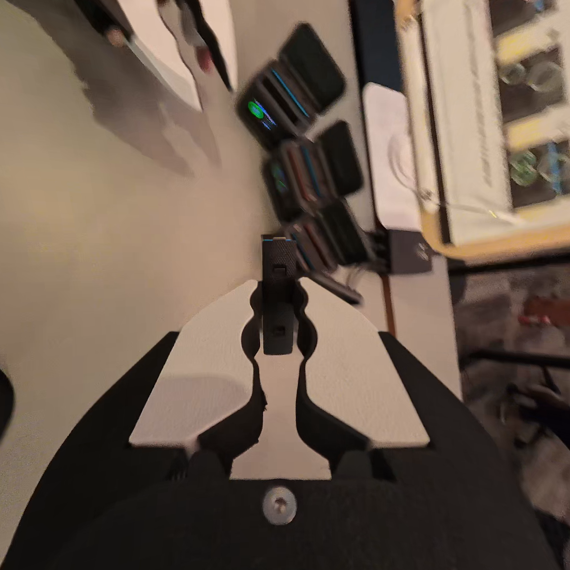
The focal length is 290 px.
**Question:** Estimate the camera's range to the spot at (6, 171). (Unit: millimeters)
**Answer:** 230

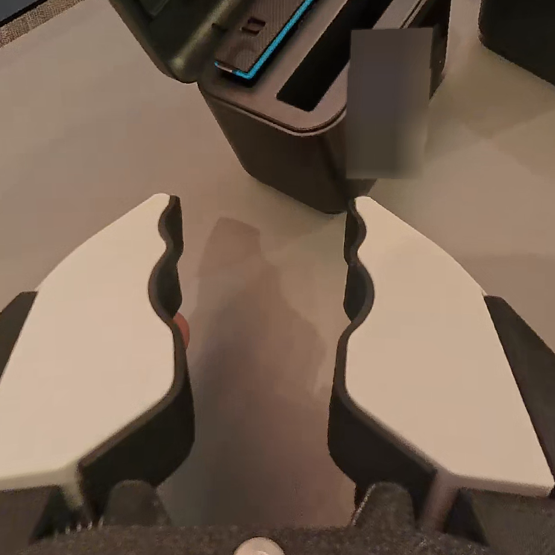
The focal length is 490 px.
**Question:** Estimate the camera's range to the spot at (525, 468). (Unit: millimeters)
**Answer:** 66

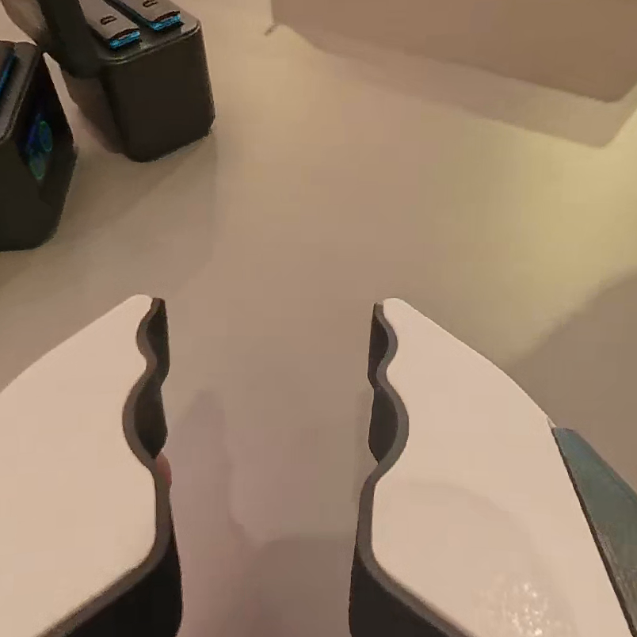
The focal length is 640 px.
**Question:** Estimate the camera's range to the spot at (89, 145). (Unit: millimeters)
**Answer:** 299

